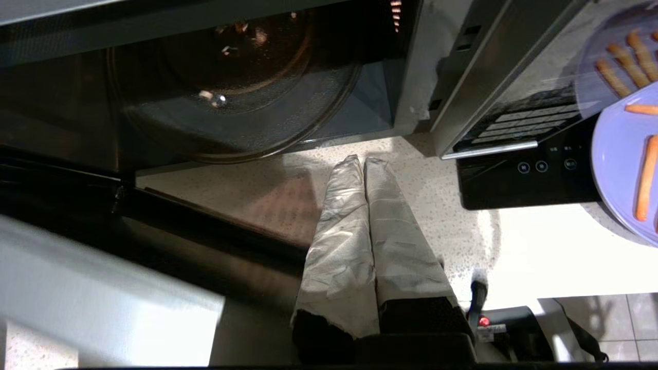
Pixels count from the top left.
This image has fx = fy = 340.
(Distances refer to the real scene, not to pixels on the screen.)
Compute the norm of the vector from pixel <95, 40> to pixel <293, 231>.
Around 28.3 cm.
Are the camera and pixel <164, 162> more than 61 cm apart?
No.
Depth reading at pixel <489, 166>?
Around 37.1 cm.
What depth would a depth sensor at the camera report for pixel <496, 163>?
Around 37.0 cm.
please estimate depth for pixel <603, 171>
Around 35.1 cm.
Compute the depth of pixel <637, 285> in camera coordinates.
Around 34.6 cm.
